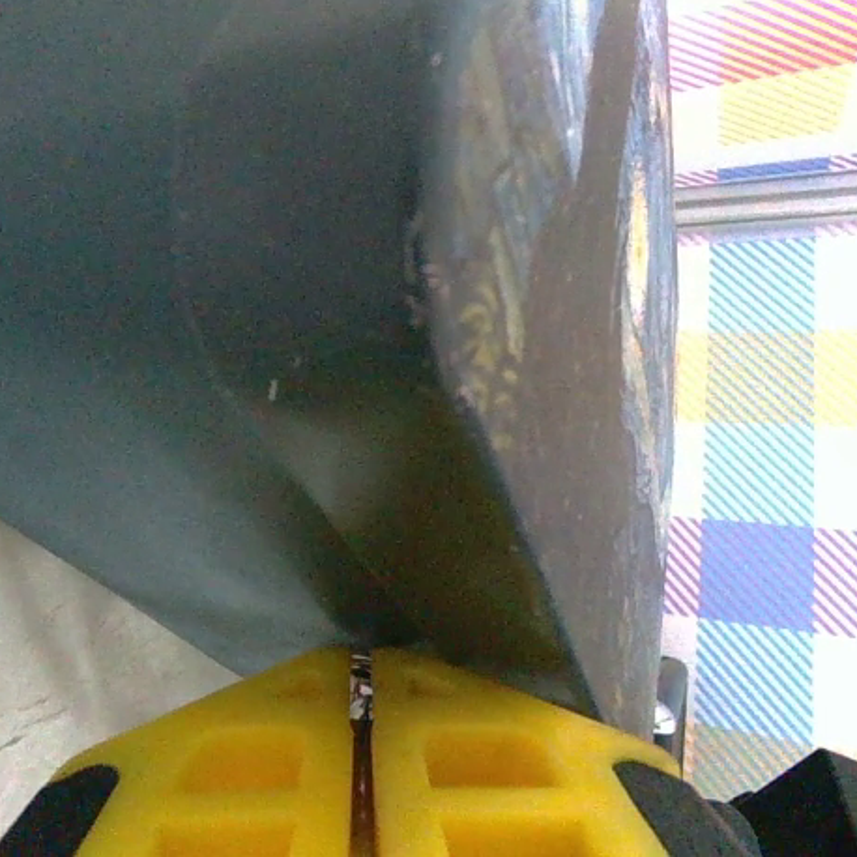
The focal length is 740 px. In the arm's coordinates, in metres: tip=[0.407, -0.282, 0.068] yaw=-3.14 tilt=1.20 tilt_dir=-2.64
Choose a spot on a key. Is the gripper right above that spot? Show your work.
Key: at (362, 689)
Where the gripper would land: (81, 643)
Gap right in the picture: about -0.013 m (as if seen from straight overhead; perspective puts the point's pixel right of the landing spot)
Gap up in the picture: about 0.005 m (as if seen from straight overhead; perspective puts the point's pixel below the landing spot)
Picture right, in the arm's axes = (cos(yaw), sin(yaw)) = (cos(-3.14), sin(-3.14)) = (-1.000, -0.002)
Picture up, in the arm's axes = (-sin(yaw), cos(yaw)) = (0.002, -1.000)
Move = gap right * picture right + gap up * picture up = -0.013 * (-1.000, -0.002) + 0.005 * (0.002, -1.000) = (0.013, -0.005) m
Goal = tip + move = (0.407, -0.282) + (0.013, -0.005) = (0.420, -0.287) m
Length of the move = sqrt(0.013^2 + (-0.005)^2) = 0.014 m
Lined up (within 0.02 m)? 0.014 < 0.02, so yes
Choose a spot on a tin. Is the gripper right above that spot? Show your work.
Tin: at (330, 296)
Where the gripper would land: (81, 643)
Gap right in the picture: about -0.044 m (as if seen from straight overhead; perspective puts the point's pixel right of the landing spot)
Gap up in the picture: about 0.042 m
Picture right, in the arm's axes = (cos(yaw), sin(yaw)) = (cos(-3.14), sin(-3.14)) = (-1.000, -0.002)
Picture up, in the arm's axes = (-sin(yaw), cos(yaw)) = (0.002, -1.000)
Move = gap right * picture right + gap up * picture up = -0.044 * (-1.000, -0.002) + 0.042 * (0.002, -1.000) = (0.044, -0.042) m
Goal = tip + move = (0.407, -0.282) + (0.044, -0.042) = (0.451, -0.324) m
Length of the move = sqrt(0.044^2 + (-0.042)^2) = 0.061 m
Lined up (within 0.02 m)? 0.061 >= 0.02, so no
